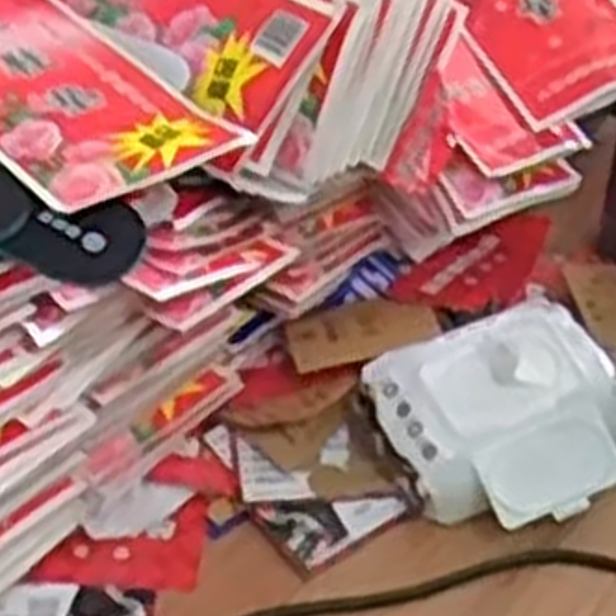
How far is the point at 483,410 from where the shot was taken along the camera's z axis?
2.880 ft

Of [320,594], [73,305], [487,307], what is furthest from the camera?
[487,307]

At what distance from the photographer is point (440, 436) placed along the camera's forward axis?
876 millimetres

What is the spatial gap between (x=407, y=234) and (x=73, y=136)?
0.313m

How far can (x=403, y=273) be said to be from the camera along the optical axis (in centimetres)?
100.9

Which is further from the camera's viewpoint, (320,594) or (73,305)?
(320,594)

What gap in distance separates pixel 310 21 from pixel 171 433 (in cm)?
26.1

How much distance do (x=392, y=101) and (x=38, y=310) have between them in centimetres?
28.1

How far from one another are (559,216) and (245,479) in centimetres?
30.7

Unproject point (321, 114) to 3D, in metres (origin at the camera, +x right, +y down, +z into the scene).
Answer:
(0.008, -0.115, 0.872)

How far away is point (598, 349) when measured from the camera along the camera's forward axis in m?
0.914

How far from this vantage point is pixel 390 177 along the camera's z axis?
0.940 metres

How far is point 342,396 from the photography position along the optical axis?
0.920 metres

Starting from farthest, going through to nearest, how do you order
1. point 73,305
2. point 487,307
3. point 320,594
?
point 487,307 > point 320,594 > point 73,305

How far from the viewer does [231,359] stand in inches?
36.76

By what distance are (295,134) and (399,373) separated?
15.7cm

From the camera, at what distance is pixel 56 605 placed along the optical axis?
85.3cm

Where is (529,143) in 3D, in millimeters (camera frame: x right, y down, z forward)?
(149, -110, 983)

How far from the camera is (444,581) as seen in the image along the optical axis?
33.83 inches

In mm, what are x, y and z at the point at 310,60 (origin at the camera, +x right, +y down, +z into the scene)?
(2, -143, 848)

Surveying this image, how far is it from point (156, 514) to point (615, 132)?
402mm

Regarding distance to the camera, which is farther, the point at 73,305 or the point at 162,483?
the point at 162,483
